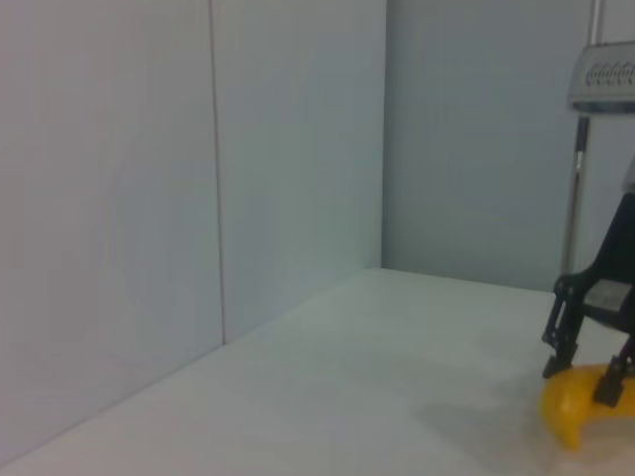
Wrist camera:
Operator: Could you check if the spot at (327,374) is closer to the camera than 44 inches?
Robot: yep
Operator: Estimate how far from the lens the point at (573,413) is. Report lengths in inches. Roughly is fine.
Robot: 18 inches
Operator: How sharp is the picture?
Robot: Somewhat soft and blurry.
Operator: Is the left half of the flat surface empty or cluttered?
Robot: It is empty.
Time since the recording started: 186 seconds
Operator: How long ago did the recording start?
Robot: The recording started 186 seconds ago.
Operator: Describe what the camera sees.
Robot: The view shows a mostly bare, pale surface enclosed by plain light-coloured panels. On the right, dark gripper fingers are at a smooth yellow-orange object, with a light grey fixture higher up near a vertical pole.
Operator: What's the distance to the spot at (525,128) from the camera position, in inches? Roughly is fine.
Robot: 34 inches
